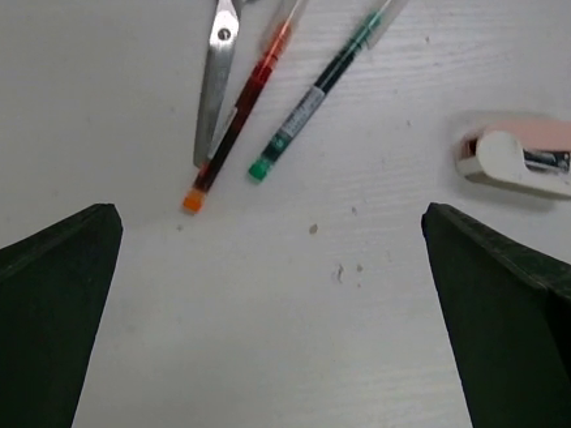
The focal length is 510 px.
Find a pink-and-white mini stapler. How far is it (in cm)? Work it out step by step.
Location: (518, 154)
Endpoints: (459, 147), (569, 161)
Size in pixels = sqrt((569 - 459)**2 + (161 - 147)**2) = 111 px
True size ~ 5.8 cm
Depth = focal length * true size / size in pixels = 510 * 5.8 / 111 = 26.6 cm
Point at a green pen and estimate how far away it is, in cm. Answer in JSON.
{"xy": [380, 20], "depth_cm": 28.6}
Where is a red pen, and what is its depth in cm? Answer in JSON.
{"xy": [278, 37], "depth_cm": 27.5}
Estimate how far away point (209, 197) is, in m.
0.268
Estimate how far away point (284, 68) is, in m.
0.280
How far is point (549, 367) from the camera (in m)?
0.080
